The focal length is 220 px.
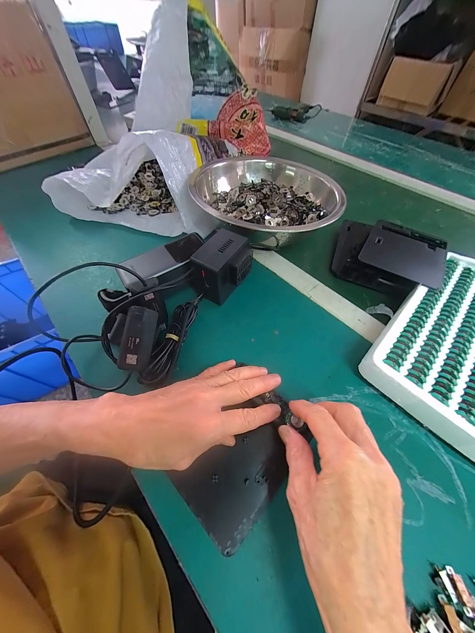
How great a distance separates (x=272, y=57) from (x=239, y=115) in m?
2.037

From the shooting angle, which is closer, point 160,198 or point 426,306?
point 426,306

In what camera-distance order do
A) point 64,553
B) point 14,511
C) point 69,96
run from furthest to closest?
1. point 69,96
2. point 14,511
3. point 64,553

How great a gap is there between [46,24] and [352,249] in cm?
83.1

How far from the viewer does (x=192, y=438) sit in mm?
177

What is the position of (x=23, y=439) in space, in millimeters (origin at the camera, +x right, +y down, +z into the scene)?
(-186, 107, 189)

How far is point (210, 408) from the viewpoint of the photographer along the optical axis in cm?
19.1

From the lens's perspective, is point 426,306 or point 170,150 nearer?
point 426,306

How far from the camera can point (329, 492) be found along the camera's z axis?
131 millimetres

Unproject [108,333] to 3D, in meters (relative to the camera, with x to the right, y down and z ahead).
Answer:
(-0.157, 0.020, 0.266)

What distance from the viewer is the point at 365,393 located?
0.819 ft

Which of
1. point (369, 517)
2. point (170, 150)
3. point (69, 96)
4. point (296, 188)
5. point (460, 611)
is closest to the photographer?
point (369, 517)

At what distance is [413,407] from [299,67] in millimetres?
2531

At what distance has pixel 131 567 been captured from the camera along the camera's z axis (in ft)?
0.773

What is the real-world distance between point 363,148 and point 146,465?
0.885 m

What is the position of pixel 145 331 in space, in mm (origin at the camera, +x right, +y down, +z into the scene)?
(-99, 16, 235)

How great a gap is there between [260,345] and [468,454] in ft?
0.731

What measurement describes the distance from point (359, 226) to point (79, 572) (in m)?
0.598

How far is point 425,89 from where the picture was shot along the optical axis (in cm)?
121.9

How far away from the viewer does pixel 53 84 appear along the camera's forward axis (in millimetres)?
534

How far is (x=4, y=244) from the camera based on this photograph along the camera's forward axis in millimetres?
1648

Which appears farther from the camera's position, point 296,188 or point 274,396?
point 296,188

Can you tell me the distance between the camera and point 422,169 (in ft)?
1.869
